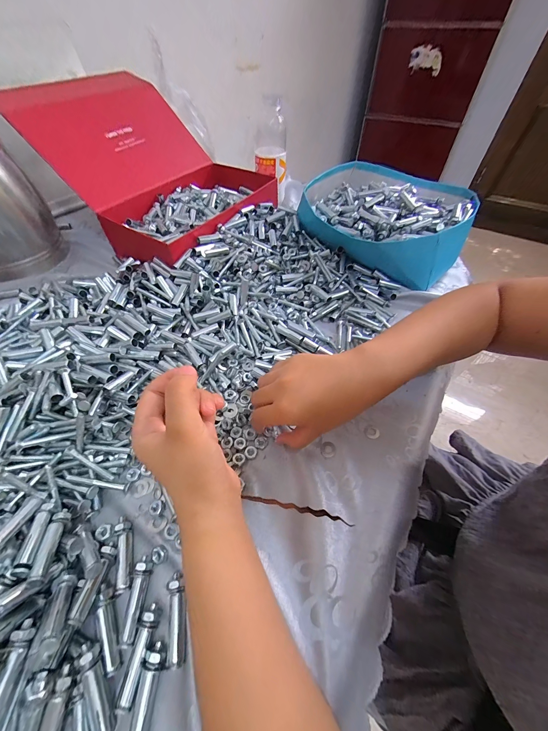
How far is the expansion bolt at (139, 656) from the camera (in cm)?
19.4
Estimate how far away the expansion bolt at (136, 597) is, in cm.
21.2
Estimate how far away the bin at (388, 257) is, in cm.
49.8
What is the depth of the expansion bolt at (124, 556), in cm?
23.1
